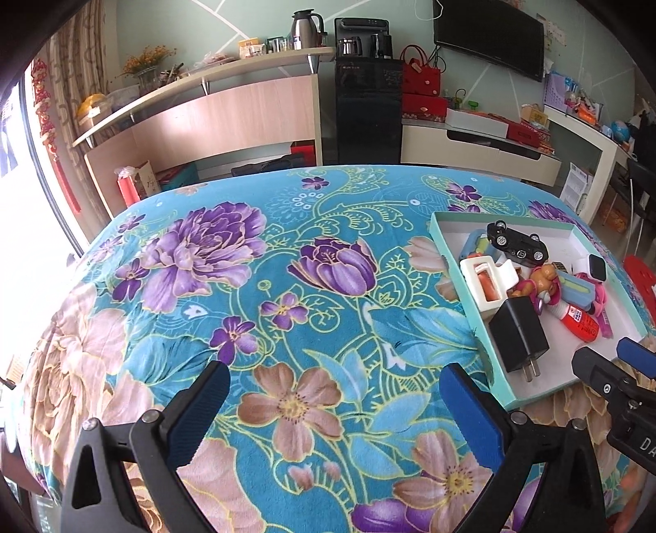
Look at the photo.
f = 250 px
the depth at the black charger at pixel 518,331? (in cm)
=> Around 15.4 centimetres.
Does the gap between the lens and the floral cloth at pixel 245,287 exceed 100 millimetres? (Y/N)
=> Y
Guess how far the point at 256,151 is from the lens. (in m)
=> It's roughly 1.414 metres from the lens.
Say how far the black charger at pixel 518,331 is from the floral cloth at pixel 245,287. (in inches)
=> My estimate is 9.8 inches.
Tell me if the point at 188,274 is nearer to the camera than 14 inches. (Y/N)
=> Y
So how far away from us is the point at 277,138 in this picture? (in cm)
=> Its depth is about 123.6 centimetres.
